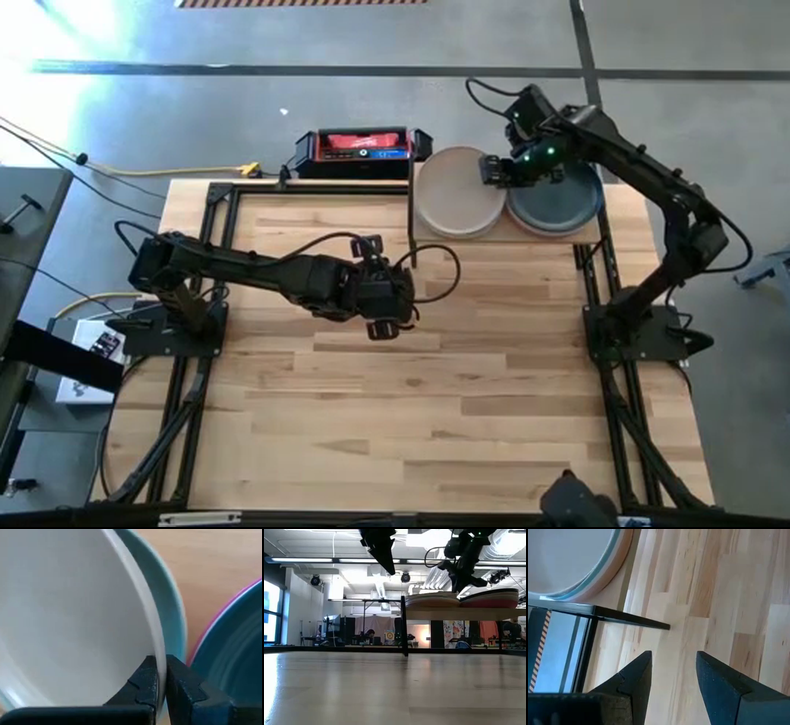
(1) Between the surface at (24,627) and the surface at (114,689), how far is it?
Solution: 9.2 centimetres or so.
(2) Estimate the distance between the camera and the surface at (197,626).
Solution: 15.4 centimetres, roughly.
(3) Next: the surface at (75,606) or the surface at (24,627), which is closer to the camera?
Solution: That would be the surface at (75,606).
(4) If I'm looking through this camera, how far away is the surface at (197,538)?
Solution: I'd say 14.9 centimetres.
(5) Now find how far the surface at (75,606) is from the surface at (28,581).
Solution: roughly 4.5 centimetres
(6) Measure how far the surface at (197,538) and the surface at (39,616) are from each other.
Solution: Around 13.1 centimetres, point to point.
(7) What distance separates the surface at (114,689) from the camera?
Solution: 12.9 centimetres or so.
